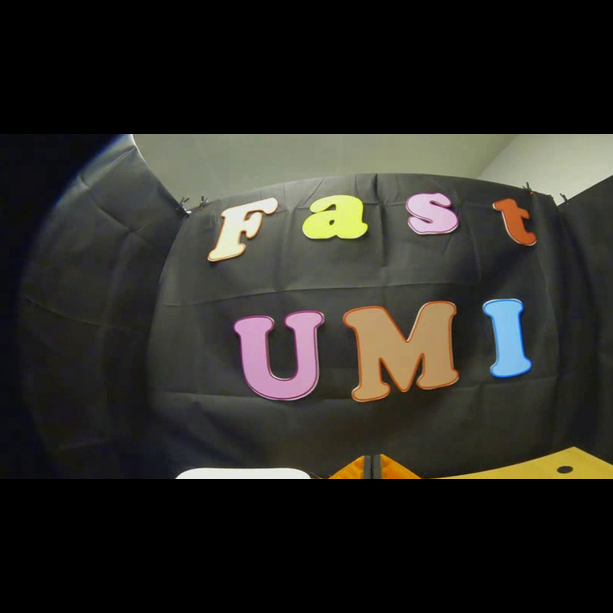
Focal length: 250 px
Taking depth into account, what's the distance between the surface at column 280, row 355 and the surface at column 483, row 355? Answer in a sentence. The segment joining the surface at column 280, row 355 and the surface at column 483, row 355 has a length of 62.1 cm.
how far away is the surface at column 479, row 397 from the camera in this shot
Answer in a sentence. Measured from the camera, the surface at column 479, row 397 is 52.0 cm away.
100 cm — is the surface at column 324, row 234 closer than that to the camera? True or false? True
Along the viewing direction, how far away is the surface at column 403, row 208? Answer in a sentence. The camera sees the surface at column 403, row 208 at a depth of 75.5 cm.
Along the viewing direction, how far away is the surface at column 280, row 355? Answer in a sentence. The surface at column 280, row 355 sits 72.6 cm from the camera.
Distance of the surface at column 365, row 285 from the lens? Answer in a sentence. From the lens, the surface at column 365, row 285 is about 71.0 cm away.
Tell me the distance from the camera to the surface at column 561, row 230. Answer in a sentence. The distance between the lens and the surface at column 561, row 230 is 49.0 cm.
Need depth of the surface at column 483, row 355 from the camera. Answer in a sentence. The camera is separated from the surface at column 483, row 355 by 54.8 cm.
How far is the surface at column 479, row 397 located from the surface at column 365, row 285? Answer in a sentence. Between the surface at column 479, row 397 and the surface at column 365, row 285, the distance is 52.0 cm.
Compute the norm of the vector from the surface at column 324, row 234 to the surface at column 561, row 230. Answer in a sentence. Measured in 3D, the distance from the surface at column 324, row 234 to the surface at column 561, row 230 is 93.4 cm.
